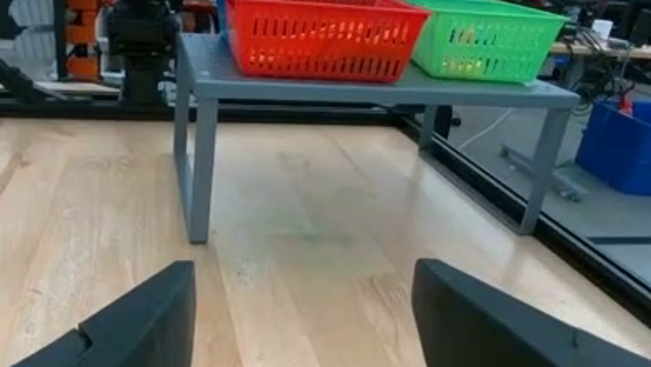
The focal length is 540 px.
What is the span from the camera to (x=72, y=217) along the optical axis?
0.440m

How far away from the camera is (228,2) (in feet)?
1.370

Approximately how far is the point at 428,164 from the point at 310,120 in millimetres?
194

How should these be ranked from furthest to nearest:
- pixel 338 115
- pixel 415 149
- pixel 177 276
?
1. pixel 338 115
2. pixel 415 149
3. pixel 177 276

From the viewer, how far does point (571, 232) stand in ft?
1.673

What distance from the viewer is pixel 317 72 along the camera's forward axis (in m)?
0.426

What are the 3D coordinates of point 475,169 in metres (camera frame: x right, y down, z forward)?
(0.164, -0.016, 0.633)

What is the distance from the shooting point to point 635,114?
324.8cm

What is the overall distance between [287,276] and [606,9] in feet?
10.788

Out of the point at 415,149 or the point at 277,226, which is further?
the point at 415,149

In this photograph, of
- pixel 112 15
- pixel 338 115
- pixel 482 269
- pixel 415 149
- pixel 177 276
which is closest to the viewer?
pixel 177 276

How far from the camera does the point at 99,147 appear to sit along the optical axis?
0.591 m

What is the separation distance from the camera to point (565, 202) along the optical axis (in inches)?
110.49

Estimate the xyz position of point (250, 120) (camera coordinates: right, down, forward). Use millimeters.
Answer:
(-108, -88, 757)

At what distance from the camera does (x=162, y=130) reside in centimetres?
67.3

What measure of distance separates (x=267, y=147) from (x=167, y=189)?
178mm

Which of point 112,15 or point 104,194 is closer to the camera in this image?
point 104,194

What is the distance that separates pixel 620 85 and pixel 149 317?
11.644 feet

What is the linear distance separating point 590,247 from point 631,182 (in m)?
2.859

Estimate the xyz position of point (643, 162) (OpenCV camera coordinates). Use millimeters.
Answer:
(1594, -104, 2970)

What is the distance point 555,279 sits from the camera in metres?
0.462

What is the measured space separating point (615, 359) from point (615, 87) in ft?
11.472
